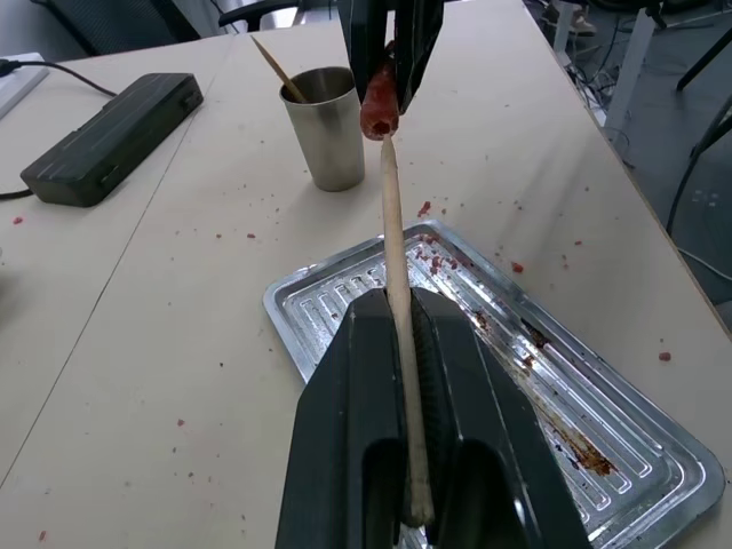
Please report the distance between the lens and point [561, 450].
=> ~8.1 inches
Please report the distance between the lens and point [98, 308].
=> ~13.0 inches
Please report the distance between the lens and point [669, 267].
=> ~11.0 inches
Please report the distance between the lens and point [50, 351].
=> ~12.1 inches
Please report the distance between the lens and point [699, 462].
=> ~7.3 inches
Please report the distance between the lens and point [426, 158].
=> ~15.7 inches
